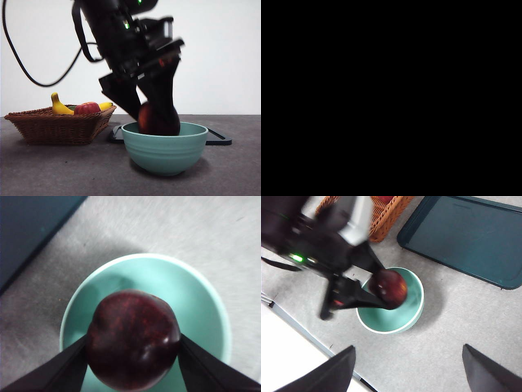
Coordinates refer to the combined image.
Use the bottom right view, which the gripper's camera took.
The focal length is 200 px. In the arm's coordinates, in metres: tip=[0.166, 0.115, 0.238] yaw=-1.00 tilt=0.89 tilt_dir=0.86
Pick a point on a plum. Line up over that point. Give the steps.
Plum: at (388, 288)
Going straight down, the gripper lands at: (455, 384)
Gap right in the image ≈ -0.068 m
Gap up in the image ≈ 0.116 m
Image right, in the arm's axes = (cos(yaw), sin(yaw)) = (cos(-1.00), sin(-1.00)) = (0.540, -0.841)
Image up, in the arm's axes = (-sin(yaw), cos(yaw)) = (0.841, 0.540)
Move = gap right * image right + gap up * image up = -0.068 * (0.540, -0.841) + 0.116 * (0.841, 0.540) = (0.061, 0.120) m
Goal = tip + move = (0.166, 0.115) + (0.061, 0.120) = (0.227, 0.235) m
Length of the move = sqrt(0.061^2 + 0.120^2) = 0.135 m
Lined up to begin with (within 0.02 m)? 0.135 >= 0.02, so no
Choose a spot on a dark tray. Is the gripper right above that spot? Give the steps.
Dark tray: at (477, 237)
Going straight down, the gripper lands at: (455, 384)
Gap right in the image ≈ 0.067 m
Gap up in the image ≈ 0.259 m
Image right, in the arm's axes = (cos(yaw), sin(yaw)) = (cos(-1.00), sin(-1.00)) = (0.540, -0.841)
Image up, in the arm's axes = (-sin(yaw), cos(yaw)) = (0.841, 0.540)
Move = gap right * image right + gap up * image up = 0.067 * (0.540, -0.841) + 0.259 * (0.841, 0.540) = (0.254, 0.084) m
Goal = tip + move = (0.166, 0.115) + (0.254, 0.084) = (0.420, 0.199) m
Length of the move = sqrt(0.254^2 + 0.084^2) = 0.268 m
Lined up (within 0.02 m)? 0.268 >= 0.02, so no
